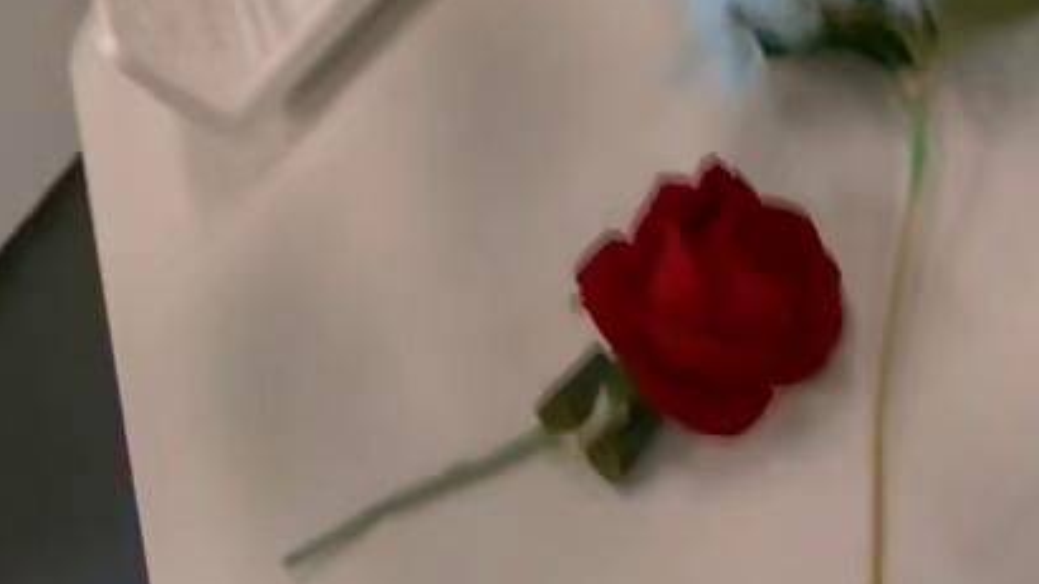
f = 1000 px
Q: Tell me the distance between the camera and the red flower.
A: approximately 33.9cm
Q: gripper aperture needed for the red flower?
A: approximately 8.6cm
